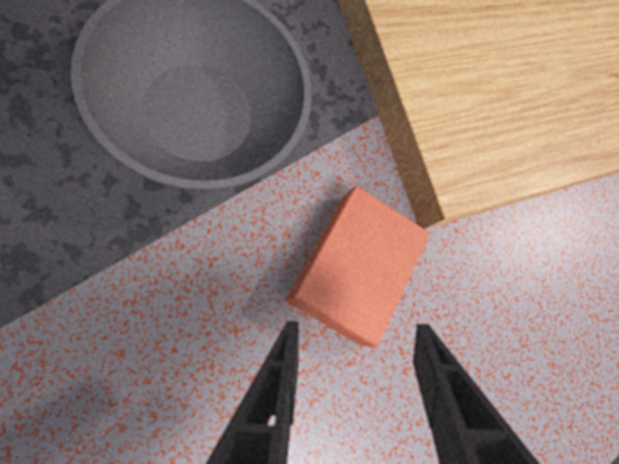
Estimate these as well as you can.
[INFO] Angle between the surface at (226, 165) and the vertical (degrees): 46°
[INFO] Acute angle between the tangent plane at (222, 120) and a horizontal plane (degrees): 0°
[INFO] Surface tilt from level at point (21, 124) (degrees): 0°
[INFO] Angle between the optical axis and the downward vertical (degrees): 20°
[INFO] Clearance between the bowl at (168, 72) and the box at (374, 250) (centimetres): 3.5 cm
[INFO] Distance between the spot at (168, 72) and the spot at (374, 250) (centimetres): 12.3 cm
